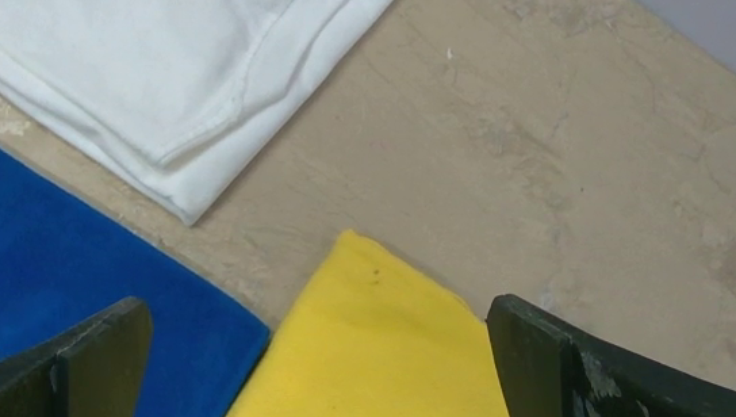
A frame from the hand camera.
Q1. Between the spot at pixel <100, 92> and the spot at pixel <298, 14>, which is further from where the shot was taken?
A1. the spot at pixel <298, 14>

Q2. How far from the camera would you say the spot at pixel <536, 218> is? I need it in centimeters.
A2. 38.4 centimeters

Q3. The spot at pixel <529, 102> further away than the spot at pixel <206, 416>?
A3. yes

